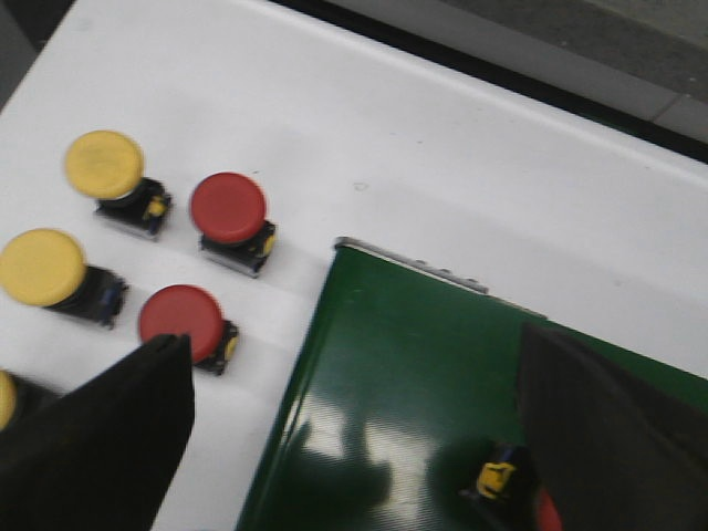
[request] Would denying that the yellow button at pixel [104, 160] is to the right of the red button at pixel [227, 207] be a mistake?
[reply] no
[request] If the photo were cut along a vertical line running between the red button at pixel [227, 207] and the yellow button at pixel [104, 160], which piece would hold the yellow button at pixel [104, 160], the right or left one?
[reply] left
